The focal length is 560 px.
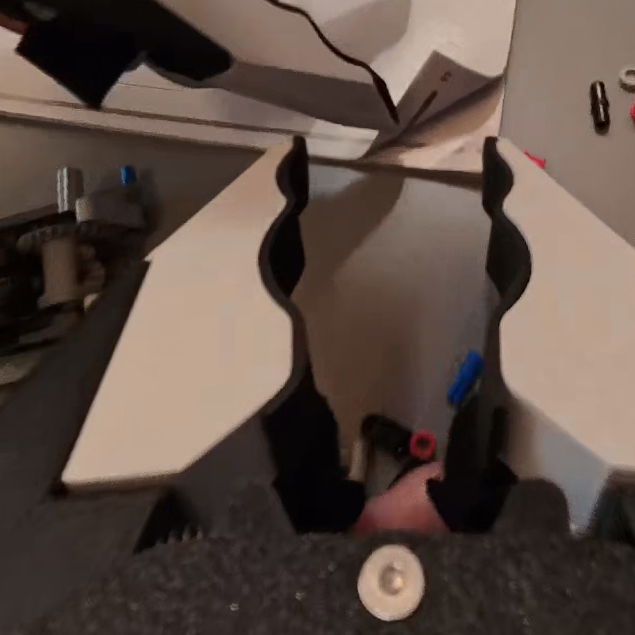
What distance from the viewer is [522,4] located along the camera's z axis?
0.593 feet

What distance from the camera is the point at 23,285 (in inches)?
7.45

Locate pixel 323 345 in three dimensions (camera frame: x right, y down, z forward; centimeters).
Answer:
(0.4, 0.7, 18.4)

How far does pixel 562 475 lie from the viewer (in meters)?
0.068

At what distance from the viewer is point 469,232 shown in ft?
0.580

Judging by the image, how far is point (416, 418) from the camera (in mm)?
175

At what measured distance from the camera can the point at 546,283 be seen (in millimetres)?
84

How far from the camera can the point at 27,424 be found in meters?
0.078

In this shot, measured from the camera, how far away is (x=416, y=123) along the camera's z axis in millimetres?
182

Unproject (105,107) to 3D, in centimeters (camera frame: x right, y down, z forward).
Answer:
(-7.7, -8.1, 21.2)

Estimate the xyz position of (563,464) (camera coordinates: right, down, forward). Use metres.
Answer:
(0.030, 0.017, 0.067)

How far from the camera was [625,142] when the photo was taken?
0.168m
